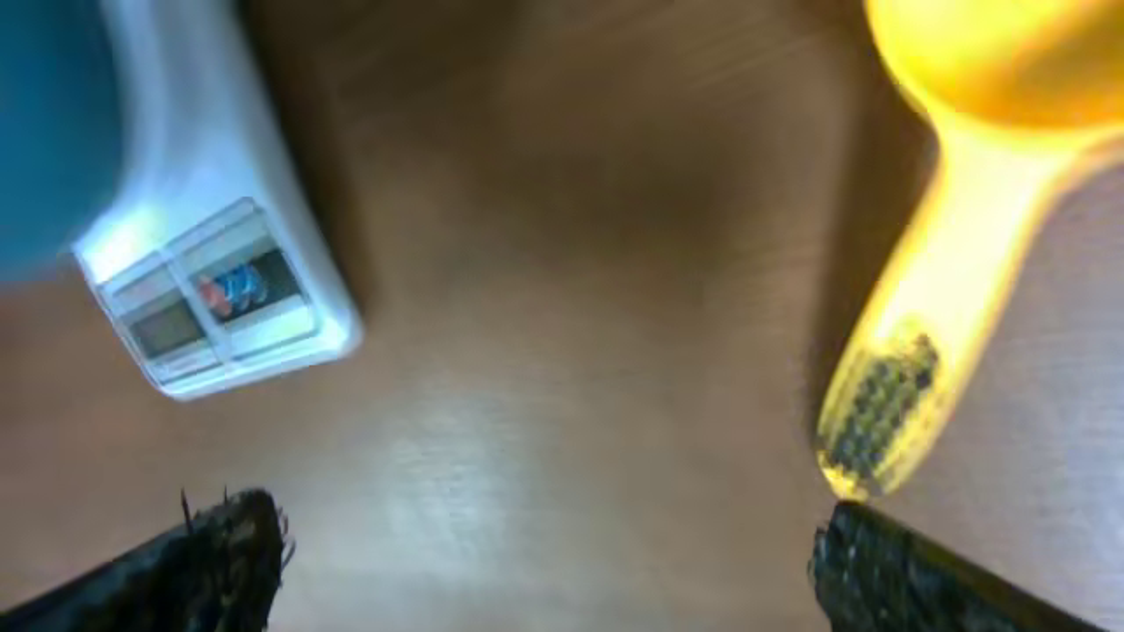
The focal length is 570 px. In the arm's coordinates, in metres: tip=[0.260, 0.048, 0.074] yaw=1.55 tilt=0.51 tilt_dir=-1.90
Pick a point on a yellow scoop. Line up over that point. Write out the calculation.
Yellow scoop: pixel (1005, 67)
Going straight down, the gripper lands at: (695, 362)
Gap right in the image ≈ 0.059 m
Gap up in the image ≈ 0.075 m
Image right, in the arm's axes = (cos(yaw), sin(yaw)) = (cos(1.55), sin(1.55)) = (0.021, 1.000)
Image up, in the arm's axes = (-sin(yaw), cos(yaw)) = (-1.000, 0.021)
Move = gap right × image right + gap up × image up = 0.059 × (0.021, 1.000) + 0.075 × (-1.000, 0.021) = (-0.074, 0.061) m
Goal = tip + move = (0.260, 0.048) + (-0.074, 0.061) = (0.186, 0.109) m
Length of the move = √((-0.074)² + 0.061²) = 0.096 m
Already lined up (within 0.02 m)? 0.096 ≥ 0.02, so no
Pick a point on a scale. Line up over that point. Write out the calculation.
Scale: pixel (213, 278)
Going straight down, the gripper lands at: (695, 362)
Gap right in the image ≈ -0.196 m
Gap up in the image ≈ 0.008 m
Image right, in the arm's axes = (cos(yaw), sin(yaw)) = (cos(1.55), sin(1.55)) = (0.021, 1.000)
Image up, in the arm's axes = (-sin(yaw), cos(yaw)) = (-1.000, 0.021)
Move = gap right × image right + gap up × image up = -0.196 × (0.021, 1.000) + 0.008 × (-1.000, 0.021) = (-0.012, -0.196) m
Goal = tip + move = (0.260, 0.048) + (-0.012, -0.196) = (0.248, -0.148) m
Length of the move = √((-0.012)² + (-0.196)²) = 0.196 m
Already lined up (within 0.02 m)? 0.196 ≥ 0.02, so no
